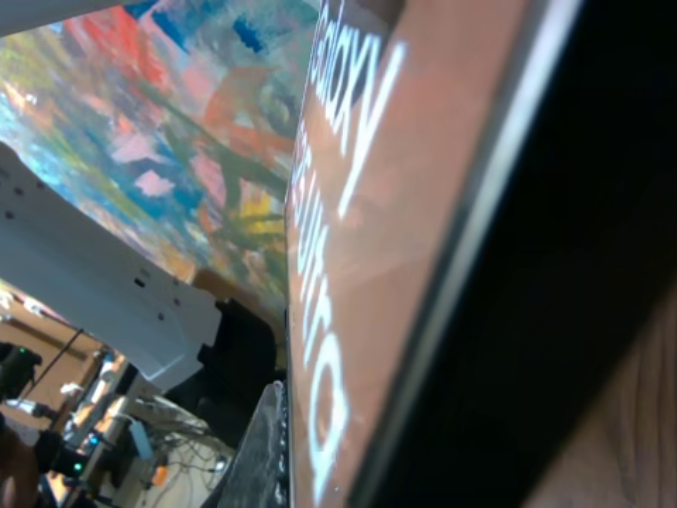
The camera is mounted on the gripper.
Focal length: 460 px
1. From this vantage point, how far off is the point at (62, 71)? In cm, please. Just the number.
103.6
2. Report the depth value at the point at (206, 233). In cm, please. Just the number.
147.1
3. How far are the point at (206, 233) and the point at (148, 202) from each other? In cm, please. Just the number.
21.0
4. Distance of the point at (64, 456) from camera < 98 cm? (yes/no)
No
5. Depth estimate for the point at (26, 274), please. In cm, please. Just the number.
25.3
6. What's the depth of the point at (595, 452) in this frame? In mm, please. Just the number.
249
